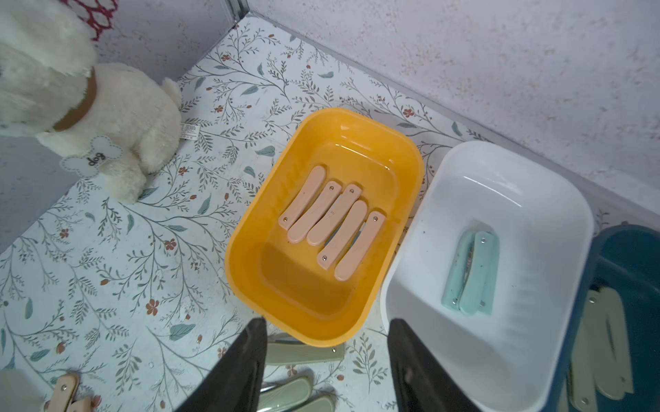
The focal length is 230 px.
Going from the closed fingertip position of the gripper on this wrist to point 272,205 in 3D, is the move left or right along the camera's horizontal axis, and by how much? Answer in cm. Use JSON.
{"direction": "left", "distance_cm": 7.2}

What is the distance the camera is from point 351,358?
0.906 ft

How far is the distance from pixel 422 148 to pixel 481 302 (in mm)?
209

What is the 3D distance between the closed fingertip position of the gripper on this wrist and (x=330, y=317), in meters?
0.207

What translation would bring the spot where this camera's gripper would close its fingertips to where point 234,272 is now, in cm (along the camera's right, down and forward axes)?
(-10.3, 2.2, 16.1)

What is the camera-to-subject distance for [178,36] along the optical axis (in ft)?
1.441

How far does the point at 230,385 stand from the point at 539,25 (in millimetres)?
399

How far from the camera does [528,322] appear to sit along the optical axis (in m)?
0.250

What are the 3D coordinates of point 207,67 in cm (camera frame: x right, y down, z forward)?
(-21.9, -23.1, 42.4)

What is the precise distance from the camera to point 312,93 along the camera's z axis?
39.6cm

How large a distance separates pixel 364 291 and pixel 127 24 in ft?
1.713

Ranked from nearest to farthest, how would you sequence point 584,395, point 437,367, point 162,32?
point 437,367, point 584,395, point 162,32

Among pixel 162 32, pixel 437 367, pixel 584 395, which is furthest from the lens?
pixel 162 32

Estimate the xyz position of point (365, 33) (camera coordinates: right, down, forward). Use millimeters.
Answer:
(63, -260, 381)

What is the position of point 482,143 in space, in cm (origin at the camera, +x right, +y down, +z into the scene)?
(18.9, -6.6, 28.0)

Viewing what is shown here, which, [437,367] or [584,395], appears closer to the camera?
[437,367]

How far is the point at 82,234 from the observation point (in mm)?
338

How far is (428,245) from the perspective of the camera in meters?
0.305

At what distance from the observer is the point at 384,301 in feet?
0.756

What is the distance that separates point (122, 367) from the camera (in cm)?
28.3

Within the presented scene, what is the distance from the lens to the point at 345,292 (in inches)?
11.61

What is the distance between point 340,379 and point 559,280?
260mm

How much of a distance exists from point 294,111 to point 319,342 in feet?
1.041

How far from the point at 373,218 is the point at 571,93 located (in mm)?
283

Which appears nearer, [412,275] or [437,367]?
[437,367]

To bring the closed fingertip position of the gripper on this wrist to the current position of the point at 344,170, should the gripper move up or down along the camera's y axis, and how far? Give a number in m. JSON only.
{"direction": "up", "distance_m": 0.095}
